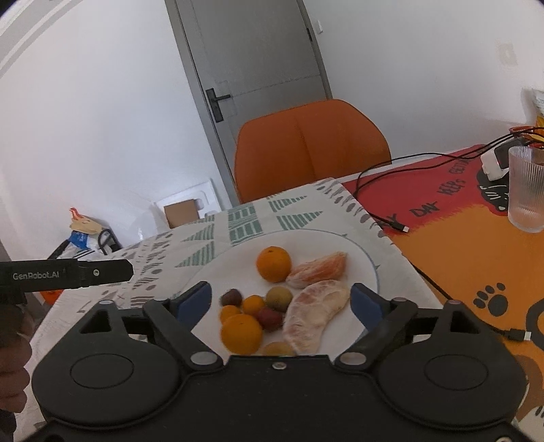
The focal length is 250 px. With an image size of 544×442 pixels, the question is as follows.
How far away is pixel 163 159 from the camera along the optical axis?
157.5 centimetres

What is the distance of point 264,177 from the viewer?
71.9 centimetres

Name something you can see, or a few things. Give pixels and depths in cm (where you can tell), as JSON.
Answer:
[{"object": "white plate", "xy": [361, 259], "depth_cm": 23.7}, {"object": "black cable", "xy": [396, 225]}, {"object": "dark plum", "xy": [231, 296], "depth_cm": 25.9}, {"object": "greenish fruit", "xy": [278, 298], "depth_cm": 23.8}, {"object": "ribbed glass", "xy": [527, 188]}]

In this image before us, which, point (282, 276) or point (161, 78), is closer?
point (282, 276)

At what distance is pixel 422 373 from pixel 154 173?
72.61 inches

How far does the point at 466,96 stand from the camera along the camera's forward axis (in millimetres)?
520

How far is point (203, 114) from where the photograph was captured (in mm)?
1486

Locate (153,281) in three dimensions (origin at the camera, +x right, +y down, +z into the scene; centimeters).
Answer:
(-20.2, 9.0, 36.5)

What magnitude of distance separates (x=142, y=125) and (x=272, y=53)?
98.6 cm

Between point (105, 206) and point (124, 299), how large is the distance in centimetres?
170.8

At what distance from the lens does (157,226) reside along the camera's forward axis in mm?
1559

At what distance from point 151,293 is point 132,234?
150.5cm

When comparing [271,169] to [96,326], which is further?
[271,169]

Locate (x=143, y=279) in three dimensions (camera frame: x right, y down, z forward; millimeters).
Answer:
(-223, 90, 370)

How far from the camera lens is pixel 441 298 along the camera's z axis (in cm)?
20.2

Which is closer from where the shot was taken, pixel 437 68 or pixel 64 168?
pixel 437 68

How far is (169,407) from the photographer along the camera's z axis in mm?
38

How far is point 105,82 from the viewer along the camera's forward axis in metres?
1.253
